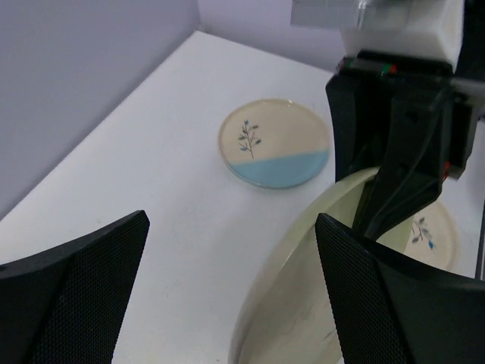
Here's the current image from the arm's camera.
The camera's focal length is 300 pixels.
(1) Gripper needs to go left or right to reach the blue-and-cream plate at pixel column 273, row 140?
Solution: Right, no doubt.
